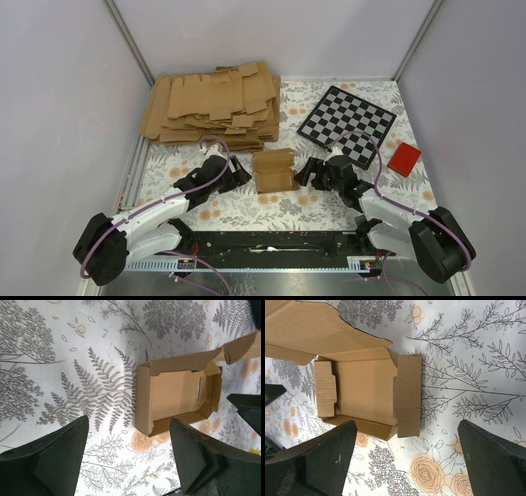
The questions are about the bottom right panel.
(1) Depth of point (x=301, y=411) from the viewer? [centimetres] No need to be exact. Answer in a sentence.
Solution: The camera sees point (x=301, y=411) at a depth of 37 centimetres.
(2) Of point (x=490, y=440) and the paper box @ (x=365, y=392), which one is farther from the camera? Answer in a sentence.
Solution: Of the paper box @ (x=365, y=392) and point (x=490, y=440), the one with the larger depth is the paper box @ (x=365, y=392).
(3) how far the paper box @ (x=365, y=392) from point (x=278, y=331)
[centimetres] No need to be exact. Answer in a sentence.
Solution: A straight line from the paper box @ (x=365, y=392) to point (x=278, y=331) would be 11 centimetres long.
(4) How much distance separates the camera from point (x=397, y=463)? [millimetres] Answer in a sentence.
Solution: Looking through the camera, point (x=397, y=463) is about 218 millimetres away.
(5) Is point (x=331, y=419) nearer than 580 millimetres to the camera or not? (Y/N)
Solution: Y
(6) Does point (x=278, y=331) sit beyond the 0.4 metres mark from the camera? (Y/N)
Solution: N
